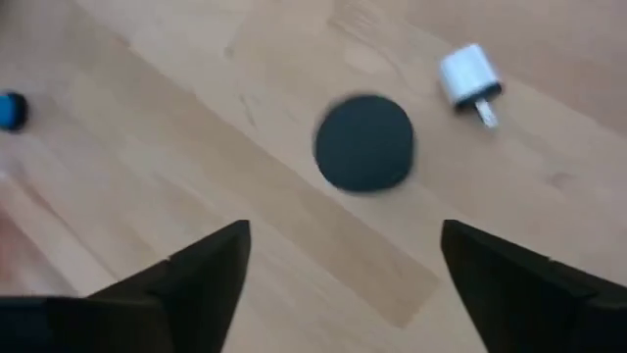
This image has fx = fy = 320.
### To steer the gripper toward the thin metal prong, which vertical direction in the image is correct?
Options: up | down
up

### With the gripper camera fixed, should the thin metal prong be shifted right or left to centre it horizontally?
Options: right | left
left

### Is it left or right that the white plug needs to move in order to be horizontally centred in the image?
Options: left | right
left

